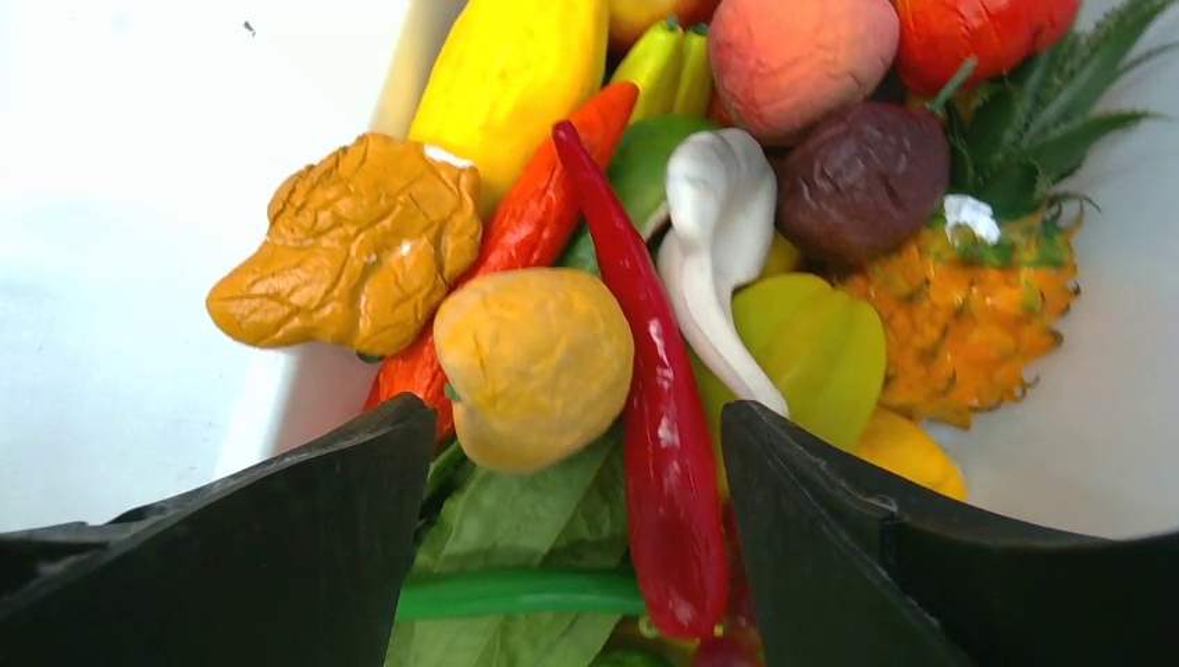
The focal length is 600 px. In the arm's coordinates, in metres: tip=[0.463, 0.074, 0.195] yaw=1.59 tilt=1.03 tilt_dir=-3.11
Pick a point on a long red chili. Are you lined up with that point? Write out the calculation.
Long red chili: at (654, 417)
Spot straight below the gripper: (576, 405)
Error right in the image ≈ 0.023 m
Error up in the image ≈ -0.002 m
Image right, in the arm's axes = (cos(yaw), sin(yaw)) = (cos(1.59), sin(1.59)) = (-0.019, 1.000)
Image up, in the arm's axes = (-sin(yaw), cos(yaw)) = (-1.000, -0.019)
Move = error right × image right + error up × image up = 0.023 × (-0.019, 1.000) + (-0.002) × (-1.000, -0.019) = (0.002, 0.023) m
Goal = tip + move = (0.463, 0.074) + (0.002, 0.023) = (0.465, 0.097) m
Distance to move = √(0.002² + 0.023²) = 0.023 m
Lined up (within 0.02 m)? 0.023 ≥ 0.02, so no
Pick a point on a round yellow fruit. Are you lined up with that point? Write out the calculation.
Round yellow fruit: at (535, 361)
Spot straight below the gripper: (576, 405)
Error right in the image ≈ -0.011 m
Error up in the image ≈ 0.011 m
Image right, in the arm's axes = (cos(yaw), sin(yaw)) = (cos(1.59), sin(1.59)) = (-0.019, 1.000)
Image up, in the arm's axes = (-sin(yaw), cos(yaw)) = (-1.000, -0.019)
Move = error right × image right + error up × image up = -0.011 × (-0.019, 1.000) + 0.011 × (-1.000, -0.019) = (-0.011, -0.011) m
Goal = tip + move = (0.463, 0.074) + (-0.011, -0.011) = (0.452, 0.063) m
Distance to move = √((-0.011)² + (-0.011)²) = 0.016 m
Lined up (within 0.02 m)? 0.016 < 0.02, so yes
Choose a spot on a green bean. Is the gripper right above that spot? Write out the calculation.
Green bean: at (515, 591)
Spot straight below the gripper: (576, 405)
Error right in the image ≈ -0.021 m
Error up in the image ≈ -0.059 m
Image right, in the arm's axes = (cos(yaw), sin(yaw)) = (cos(1.59), sin(1.59)) = (-0.019, 1.000)
Image up, in the arm's axes = (-sin(yaw), cos(yaw)) = (-1.000, -0.019)
Move = error right × image right + error up × image up = -0.021 × (-0.019, 1.000) + (-0.059) × (-1.000, -0.019) = (0.059, -0.020) m
Goal = tip + move = (0.463, 0.074) + (0.059, -0.020) = (0.522, 0.054) m
Distance to move = √(0.059² + (-0.020)²) = 0.062 m
Lined up (within 0.02 m)? 0.062 ≥ 0.02, so no
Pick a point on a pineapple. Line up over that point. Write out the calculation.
Pineapple: at (966, 313)
Spot straight below the gripper: (576, 405)
Error right in the image ≈ 0.145 m
Error up in the image ≈ 0.037 m
Image right, in the arm's axes = (cos(yaw), sin(yaw)) = (cos(1.59), sin(1.59)) = (-0.019, 1.000)
Image up, in the arm's axes = (-sin(yaw), cos(yaw)) = (-1.000, -0.019)
Move = error right × image right + error up × image up = 0.145 × (-0.019, 1.000) + 0.037 × (-1.000, -0.019) = (-0.040, 0.144) m
Goal = tip + move = (0.463, 0.074) + (-0.040, 0.144) = (0.423, 0.218) m
Distance to move = √((-0.040)² + 0.144²) = 0.149 m
Lined up before moving (within 0.02 m)? 0.149 ≥ 0.02, so no
